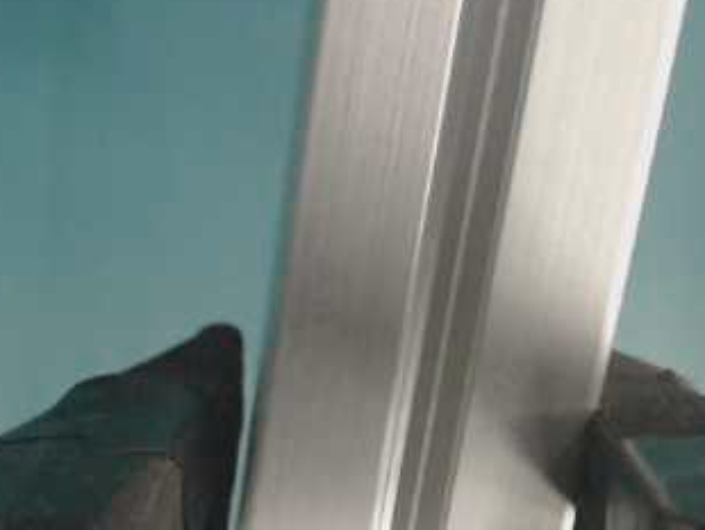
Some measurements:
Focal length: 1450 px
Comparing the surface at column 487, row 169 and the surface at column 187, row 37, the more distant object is the surface at column 187, row 37.
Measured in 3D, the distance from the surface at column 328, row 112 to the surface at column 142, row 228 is 264mm.
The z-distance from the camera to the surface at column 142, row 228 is 376mm.
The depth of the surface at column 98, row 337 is 387mm.
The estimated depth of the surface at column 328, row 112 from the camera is 118mm.
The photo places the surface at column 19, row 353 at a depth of 391mm.
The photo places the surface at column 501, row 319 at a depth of 123mm.
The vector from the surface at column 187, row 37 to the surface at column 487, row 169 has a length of 250mm.
